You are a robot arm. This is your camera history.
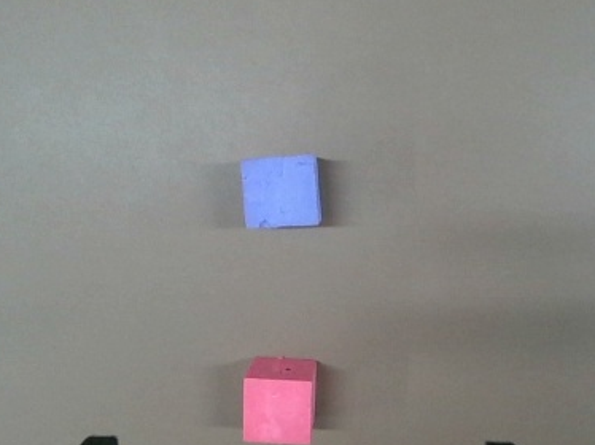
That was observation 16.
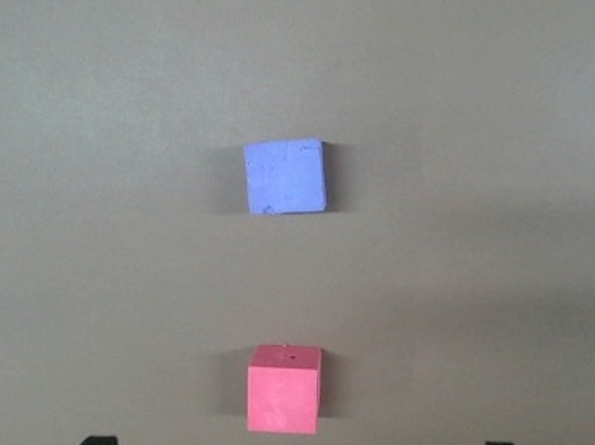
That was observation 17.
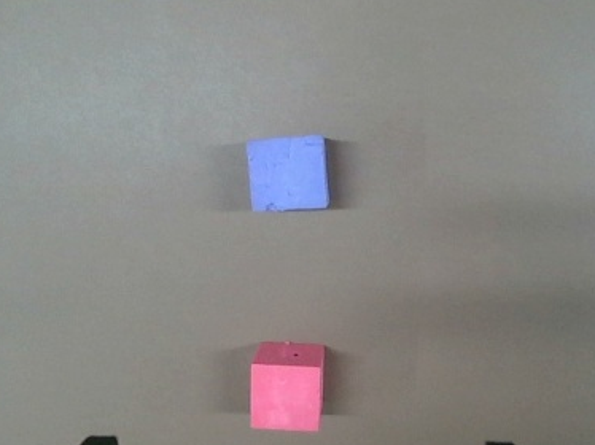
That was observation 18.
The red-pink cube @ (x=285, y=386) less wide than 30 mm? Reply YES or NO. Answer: NO
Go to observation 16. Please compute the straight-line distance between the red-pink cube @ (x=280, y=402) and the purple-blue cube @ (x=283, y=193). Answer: 183 mm
